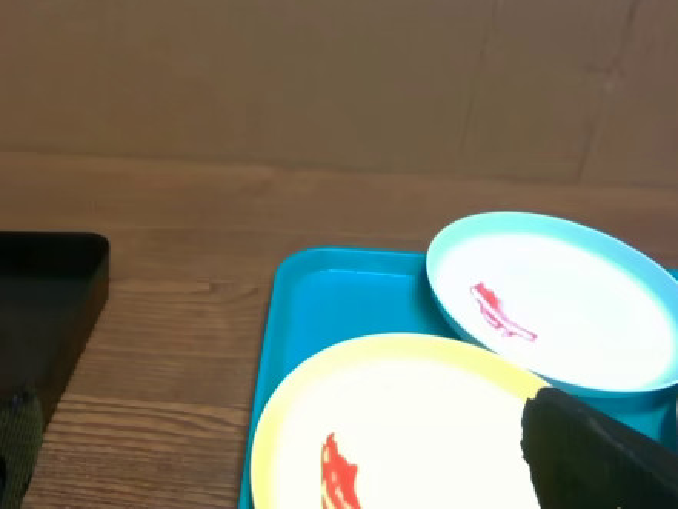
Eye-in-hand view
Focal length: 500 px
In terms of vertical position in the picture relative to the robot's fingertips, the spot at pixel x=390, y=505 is further down.
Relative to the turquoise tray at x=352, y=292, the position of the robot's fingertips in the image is lower.
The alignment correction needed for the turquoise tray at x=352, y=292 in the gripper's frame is 2.2 inches right and 5.7 inches down.
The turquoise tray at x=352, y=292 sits 12.1 inches from the gripper's fingertips.
